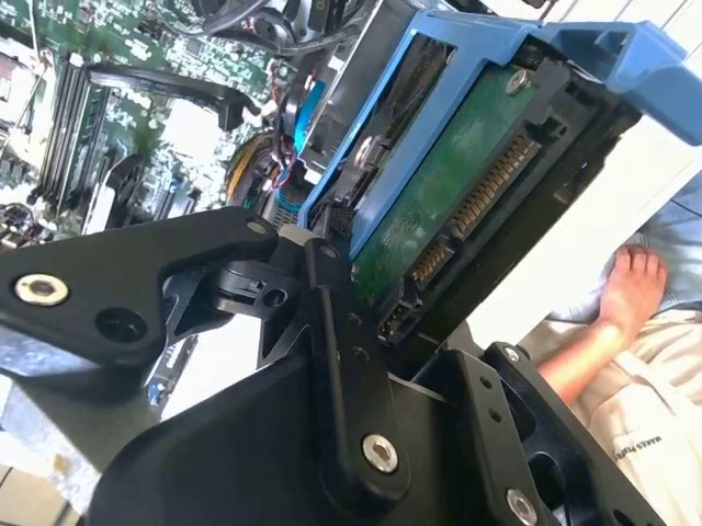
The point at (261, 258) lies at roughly 103mm from the camera.
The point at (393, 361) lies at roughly 113mm from the camera.
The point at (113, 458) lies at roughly 58mm from the camera.
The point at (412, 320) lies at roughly 108mm from the camera.
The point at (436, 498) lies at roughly 70mm from the camera.
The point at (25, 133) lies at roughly 386mm from the camera.
